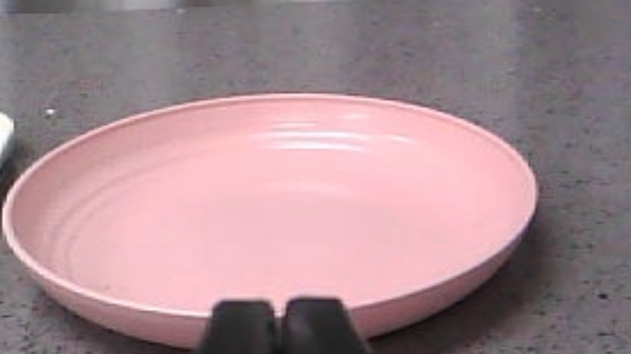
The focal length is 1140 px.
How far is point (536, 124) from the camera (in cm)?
54.4
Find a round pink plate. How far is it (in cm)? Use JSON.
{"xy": [376, 204], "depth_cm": 44.9}
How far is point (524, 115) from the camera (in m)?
0.554
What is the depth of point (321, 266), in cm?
40.4
